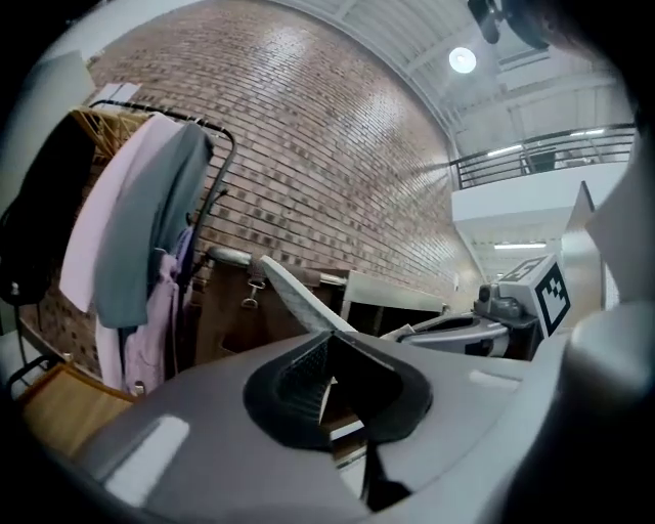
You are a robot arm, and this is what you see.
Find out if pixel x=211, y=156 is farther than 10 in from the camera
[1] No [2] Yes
2
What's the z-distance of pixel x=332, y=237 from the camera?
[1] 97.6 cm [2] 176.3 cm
1
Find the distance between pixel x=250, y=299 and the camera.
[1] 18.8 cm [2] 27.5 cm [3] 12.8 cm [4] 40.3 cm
2
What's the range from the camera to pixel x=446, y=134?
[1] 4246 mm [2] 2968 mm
2
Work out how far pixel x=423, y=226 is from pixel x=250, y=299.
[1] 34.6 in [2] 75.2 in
2
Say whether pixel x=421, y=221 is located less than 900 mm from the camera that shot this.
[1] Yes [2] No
2
